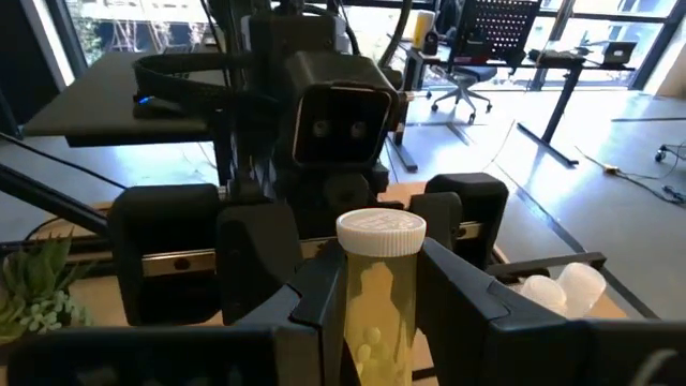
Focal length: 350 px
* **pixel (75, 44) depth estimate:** 260.6 cm
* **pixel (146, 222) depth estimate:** 13.5 cm
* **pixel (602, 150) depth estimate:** 302.3 cm
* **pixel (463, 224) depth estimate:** 17.5 cm
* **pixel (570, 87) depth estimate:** 280.4 cm
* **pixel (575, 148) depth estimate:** 302.3 cm
